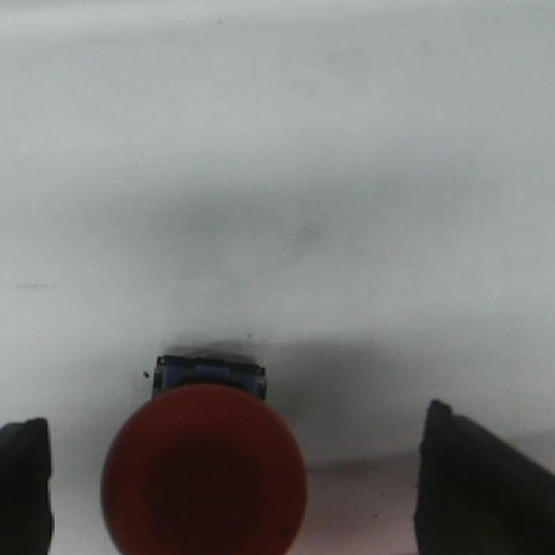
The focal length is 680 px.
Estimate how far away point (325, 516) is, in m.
0.20
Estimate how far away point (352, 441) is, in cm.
20.3
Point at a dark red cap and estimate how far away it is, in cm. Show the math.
Pixel: (203, 489)
Opposite edges: (102, 488), (305, 488)
Apparent size = 305 - 102 = 203 px
Physical size ≈ 3.9 cm
Distance = focal length · physical size / apparent size = 680 · 3.9 / 203 = 13.1 cm
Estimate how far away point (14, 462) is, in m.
0.10
